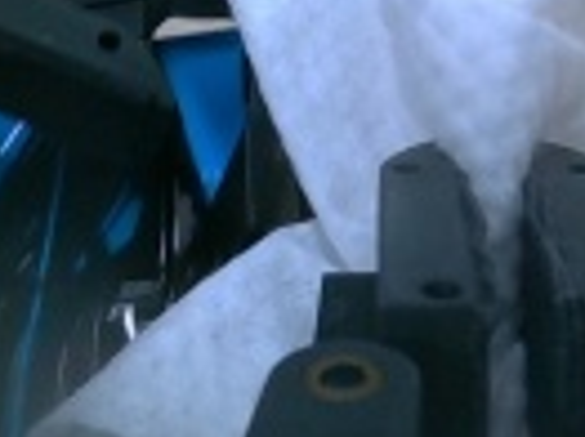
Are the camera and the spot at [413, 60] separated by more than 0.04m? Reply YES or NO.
YES

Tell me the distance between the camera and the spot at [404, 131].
0.092m

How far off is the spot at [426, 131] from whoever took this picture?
0.089m

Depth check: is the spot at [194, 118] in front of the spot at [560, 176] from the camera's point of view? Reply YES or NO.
NO

